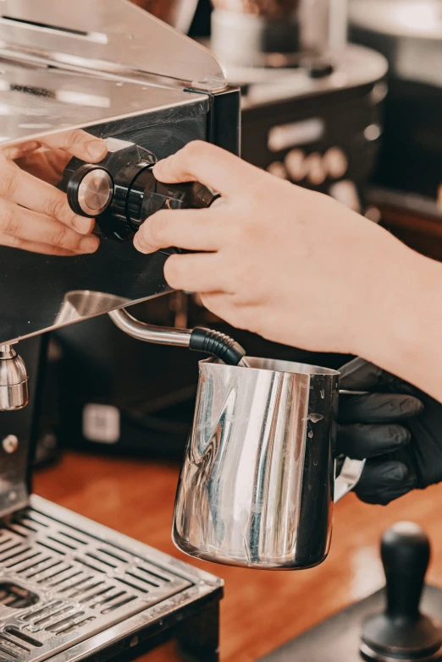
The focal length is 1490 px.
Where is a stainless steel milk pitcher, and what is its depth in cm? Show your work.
Position in the image: (261, 467)
Opposite edges: (245, 566), (276, 360)
Size in pixels = sqrt((276 - 245)^2 + (566 - 360)^2) = 208 px
Actual size: about 10.9 cm
Depth = focal length * actual size / size in pixels = 1490 * 10.9 / 208 = 78.1 cm
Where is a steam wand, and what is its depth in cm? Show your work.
Position in the image: (183, 338)
Opposite edges: (108, 314), (244, 353)
Size in pixels = sqrt((244 - 108)^2 + (353 - 314)^2) = 141 px
Actual size: about 7.6 cm
Depth = focal length * actual size / size in pixels = 1490 * 7.6 / 141 = 80.3 cm
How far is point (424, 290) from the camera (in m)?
0.742
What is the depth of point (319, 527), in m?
0.797
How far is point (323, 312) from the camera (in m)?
0.737
